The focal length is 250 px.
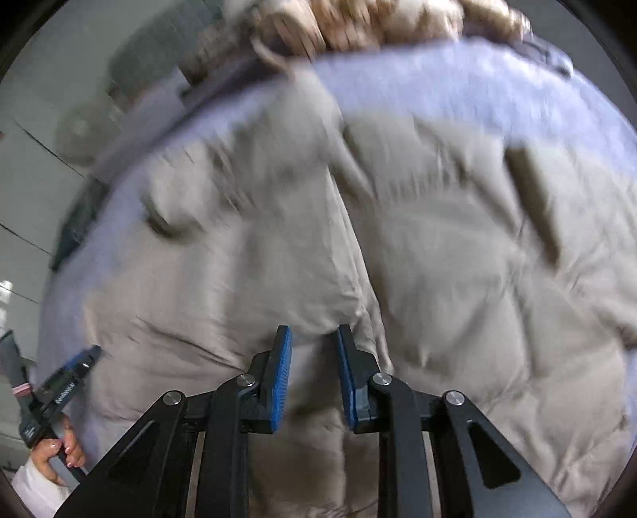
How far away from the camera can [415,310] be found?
11.2 centimetres

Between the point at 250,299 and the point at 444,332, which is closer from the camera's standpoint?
the point at 444,332

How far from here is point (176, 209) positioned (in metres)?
0.178

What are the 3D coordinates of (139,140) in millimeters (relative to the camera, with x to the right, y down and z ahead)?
(-501, -373, 498)

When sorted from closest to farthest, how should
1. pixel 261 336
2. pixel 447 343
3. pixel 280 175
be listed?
pixel 447 343 < pixel 261 336 < pixel 280 175

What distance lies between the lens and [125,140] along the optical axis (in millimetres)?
652

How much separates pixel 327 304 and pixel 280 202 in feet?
0.266

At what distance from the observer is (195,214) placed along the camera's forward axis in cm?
17.9

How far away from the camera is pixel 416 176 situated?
13.9 cm

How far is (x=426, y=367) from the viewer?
10.0 cm

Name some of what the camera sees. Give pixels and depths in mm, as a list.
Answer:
- jacket [437,259]: 117 mm

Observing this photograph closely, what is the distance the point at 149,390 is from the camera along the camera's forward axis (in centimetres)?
13.1

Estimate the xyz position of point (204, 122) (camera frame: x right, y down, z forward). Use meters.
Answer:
(-0.216, -0.292, 0.385)

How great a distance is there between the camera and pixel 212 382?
0.123 m

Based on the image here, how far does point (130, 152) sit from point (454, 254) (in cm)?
78.5

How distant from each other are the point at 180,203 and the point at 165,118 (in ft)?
1.955

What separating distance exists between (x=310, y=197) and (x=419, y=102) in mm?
183

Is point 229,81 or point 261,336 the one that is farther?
point 229,81
